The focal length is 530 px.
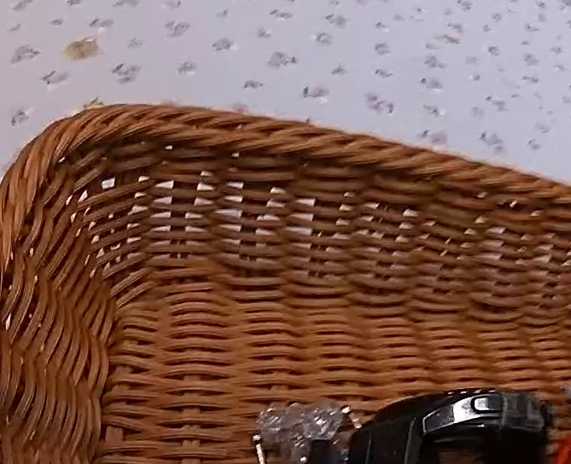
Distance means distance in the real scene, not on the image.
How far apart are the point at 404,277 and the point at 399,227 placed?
2.0 cm

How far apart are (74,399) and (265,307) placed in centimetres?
7.4

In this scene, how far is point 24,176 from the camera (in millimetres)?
133

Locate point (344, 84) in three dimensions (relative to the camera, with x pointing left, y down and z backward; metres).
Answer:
(-0.032, -0.087, -0.299)

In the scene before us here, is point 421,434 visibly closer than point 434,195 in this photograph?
Yes

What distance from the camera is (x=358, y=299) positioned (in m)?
0.19

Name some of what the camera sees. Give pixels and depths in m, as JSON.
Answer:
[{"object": "black wristwatch", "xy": [457, 420], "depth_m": 0.108}]

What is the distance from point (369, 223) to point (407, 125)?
0.13 meters

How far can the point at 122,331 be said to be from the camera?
0.16 meters

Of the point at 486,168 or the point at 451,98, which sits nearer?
the point at 486,168

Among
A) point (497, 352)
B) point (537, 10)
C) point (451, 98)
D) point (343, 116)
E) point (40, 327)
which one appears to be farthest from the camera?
point (537, 10)

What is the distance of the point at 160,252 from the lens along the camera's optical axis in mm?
175

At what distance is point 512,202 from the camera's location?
0.18 meters

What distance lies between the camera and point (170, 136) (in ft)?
0.52

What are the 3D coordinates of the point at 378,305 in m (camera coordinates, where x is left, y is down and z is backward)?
(-0.034, 0.027, -0.189)

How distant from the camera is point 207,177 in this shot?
16.6 centimetres

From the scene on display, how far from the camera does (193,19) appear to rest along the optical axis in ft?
1.05

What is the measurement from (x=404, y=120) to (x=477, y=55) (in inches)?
6.30
